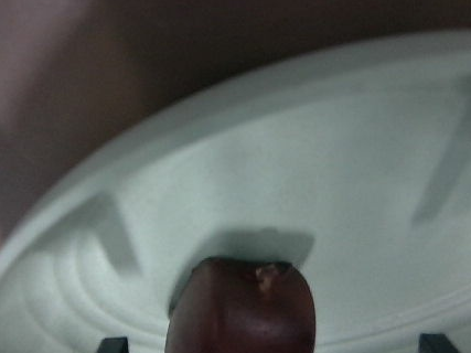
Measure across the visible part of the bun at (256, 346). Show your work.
Physical size: about 4.5 cm
Edges: (167, 338), (313, 352)
Apparent size = sqrt((313 - 167)^2 + (352 - 338)^2) = 147 px
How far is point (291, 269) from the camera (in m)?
0.152
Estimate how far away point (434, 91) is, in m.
0.109
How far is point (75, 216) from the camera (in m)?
0.119
